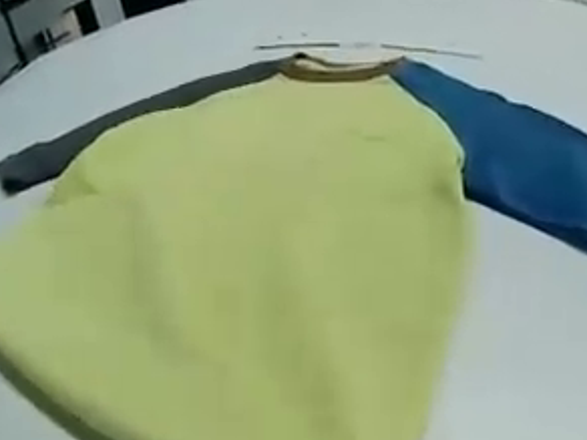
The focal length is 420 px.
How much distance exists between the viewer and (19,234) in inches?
12.04

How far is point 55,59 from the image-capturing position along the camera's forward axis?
1.231 metres

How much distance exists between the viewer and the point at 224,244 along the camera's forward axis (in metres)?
0.229

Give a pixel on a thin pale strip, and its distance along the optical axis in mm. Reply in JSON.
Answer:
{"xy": [360, 47], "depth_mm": 484}

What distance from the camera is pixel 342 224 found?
8.90 inches

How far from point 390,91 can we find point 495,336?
0.828 ft

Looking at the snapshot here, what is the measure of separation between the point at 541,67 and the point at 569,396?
39.7 centimetres

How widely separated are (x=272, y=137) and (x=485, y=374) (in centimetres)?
23.0

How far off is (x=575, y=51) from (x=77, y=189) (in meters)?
0.591

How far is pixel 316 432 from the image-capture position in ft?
0.443

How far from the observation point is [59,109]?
0.624m

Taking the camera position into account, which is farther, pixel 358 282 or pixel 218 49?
pixel 218 49

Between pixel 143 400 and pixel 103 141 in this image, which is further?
pixel 103 141

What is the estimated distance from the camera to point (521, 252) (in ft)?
0.650

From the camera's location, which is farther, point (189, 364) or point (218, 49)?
point (218, 49)

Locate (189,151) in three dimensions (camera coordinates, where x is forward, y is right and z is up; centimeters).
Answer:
(32.6, -8.1, 5.7)

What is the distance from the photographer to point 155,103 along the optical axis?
45.9cm

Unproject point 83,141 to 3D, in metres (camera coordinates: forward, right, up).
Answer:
(0.442, -0.239, 0.105)
